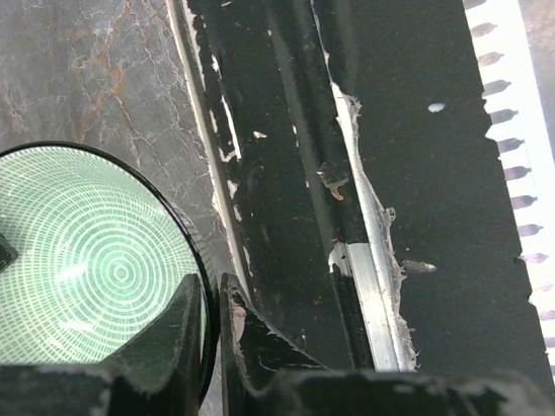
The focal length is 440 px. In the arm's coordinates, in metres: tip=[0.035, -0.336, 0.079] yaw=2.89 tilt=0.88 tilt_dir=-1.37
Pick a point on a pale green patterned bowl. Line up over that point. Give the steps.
Pale green patterned bowl: at (97, 234)
Spot straight below the gripper: (277, 252)
Error right in the picture ≈ -0.054 m
Error up in the picture ≈ 0.013 m
Picture right, in the arm's axes = (cos(yaw), sin(yaw)) = (cos(2.89), sin(2.89)) = (-0.969, 0.249)
Picture up, in the arm's axes = (-sin(yaw), cos(yaw)) = (-0.249, -0.969)
Move = error right × picture right + error up × picture up = -0.054 × (-0.969, 0.249) + 0.013 × (-0.249, -0.969) = (0.049, -0.026) m
Goal = tip + move = (0.035, -0.336) + (0.049, -0.026) = (0.084, -0.362) m
Length of the move = √(0.049² + (-0.026)²) = 0.055 m
Lined up to begin with (within 0.02 m)? 0.055 ≥ 0.02, so no
